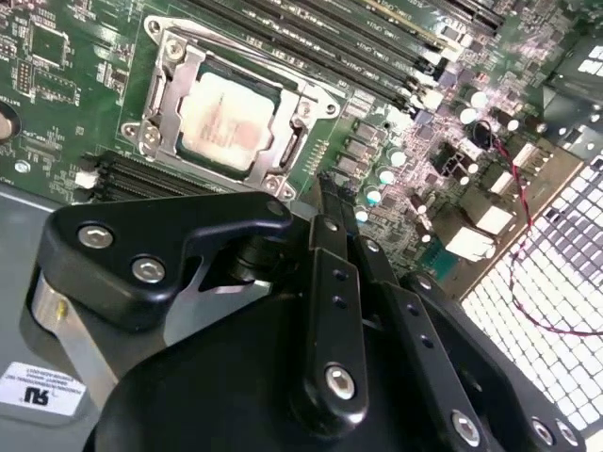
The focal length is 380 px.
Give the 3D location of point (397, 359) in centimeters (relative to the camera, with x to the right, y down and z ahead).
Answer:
(2.1, 2.9, 8.1)

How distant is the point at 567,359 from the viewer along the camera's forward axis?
0.152 meters

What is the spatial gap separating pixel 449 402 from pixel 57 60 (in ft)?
0.719

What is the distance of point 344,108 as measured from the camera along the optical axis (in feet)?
0.647

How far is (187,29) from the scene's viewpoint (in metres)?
0.175

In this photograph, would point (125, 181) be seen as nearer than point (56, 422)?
No

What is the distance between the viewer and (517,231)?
0.654ft

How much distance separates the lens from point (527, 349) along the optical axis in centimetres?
17.1

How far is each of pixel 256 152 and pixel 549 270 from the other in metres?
0.156

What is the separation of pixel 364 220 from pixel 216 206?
0.141m

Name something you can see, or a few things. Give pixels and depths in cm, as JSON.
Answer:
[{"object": "cover", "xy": [286, 147], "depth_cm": 20.3}]

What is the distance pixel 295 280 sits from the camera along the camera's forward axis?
101mm

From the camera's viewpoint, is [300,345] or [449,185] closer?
[300,345]

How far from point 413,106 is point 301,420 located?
16.3cm

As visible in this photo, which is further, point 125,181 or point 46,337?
point 125,181

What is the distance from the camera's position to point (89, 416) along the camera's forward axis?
0.474 ft

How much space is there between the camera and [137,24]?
17.5 cm

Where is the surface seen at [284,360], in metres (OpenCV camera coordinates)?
(-0.003, 0.026, 0.071)
